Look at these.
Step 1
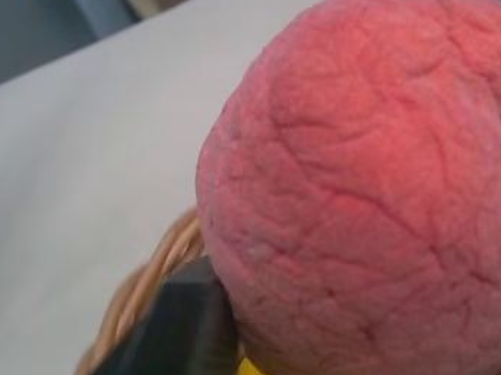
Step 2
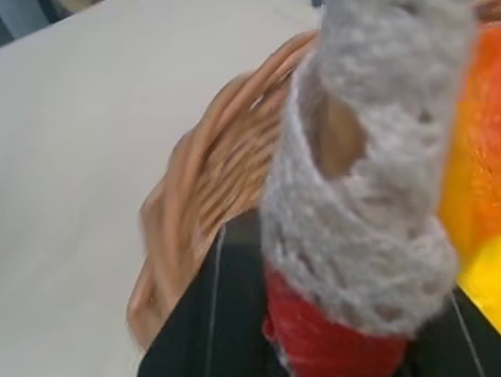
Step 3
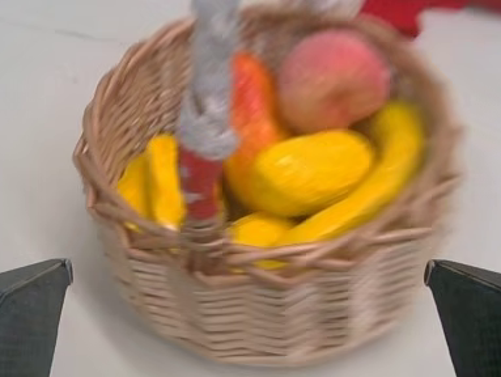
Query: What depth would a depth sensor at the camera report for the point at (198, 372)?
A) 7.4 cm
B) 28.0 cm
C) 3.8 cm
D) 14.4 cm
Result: B
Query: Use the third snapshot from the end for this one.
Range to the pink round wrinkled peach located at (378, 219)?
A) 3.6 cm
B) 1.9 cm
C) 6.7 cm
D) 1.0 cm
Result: C
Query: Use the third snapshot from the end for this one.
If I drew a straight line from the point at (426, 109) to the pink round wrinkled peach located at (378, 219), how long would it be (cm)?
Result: 1.5 cm
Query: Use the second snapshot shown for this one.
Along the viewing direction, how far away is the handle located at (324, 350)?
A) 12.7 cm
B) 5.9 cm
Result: B
